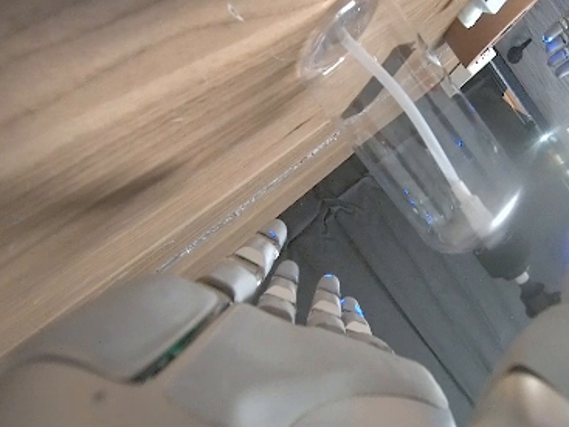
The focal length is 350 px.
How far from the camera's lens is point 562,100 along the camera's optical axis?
74.33 inches

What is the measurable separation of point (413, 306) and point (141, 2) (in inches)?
28.02

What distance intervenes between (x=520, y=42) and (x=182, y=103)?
8.243ft

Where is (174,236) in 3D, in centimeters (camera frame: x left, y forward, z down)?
(8.6, 31.2, 1.9)

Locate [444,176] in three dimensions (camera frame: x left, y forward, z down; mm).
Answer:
(-92, 187, -20)

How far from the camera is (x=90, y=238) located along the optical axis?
0.690 ft

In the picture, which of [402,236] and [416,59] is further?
[402,236]

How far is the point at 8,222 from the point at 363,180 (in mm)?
667

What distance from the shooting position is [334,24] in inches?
7.54

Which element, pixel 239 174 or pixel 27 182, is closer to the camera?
pixel 27 182

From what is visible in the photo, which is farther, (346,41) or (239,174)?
(239,174)

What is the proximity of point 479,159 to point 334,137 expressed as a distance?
284mm

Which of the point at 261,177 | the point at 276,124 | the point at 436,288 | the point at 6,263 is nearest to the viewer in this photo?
the point at 6,263

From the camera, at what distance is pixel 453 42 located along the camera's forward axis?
1.437ft

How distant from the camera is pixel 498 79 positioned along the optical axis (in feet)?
3.421

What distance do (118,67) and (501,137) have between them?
1.144m

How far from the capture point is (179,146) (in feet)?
0.641

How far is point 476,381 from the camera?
687 millimetres

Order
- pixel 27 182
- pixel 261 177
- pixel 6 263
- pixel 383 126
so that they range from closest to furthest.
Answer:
1. pixel 27 182
2. pixel 6 263
3. pixel 383 126
4. pixel 261 177

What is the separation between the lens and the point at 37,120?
124 millimetres

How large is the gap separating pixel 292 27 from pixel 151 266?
9.47 inches

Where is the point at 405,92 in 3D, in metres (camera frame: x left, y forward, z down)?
(-0.069, 0.191, -0.063)

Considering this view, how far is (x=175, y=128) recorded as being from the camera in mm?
178
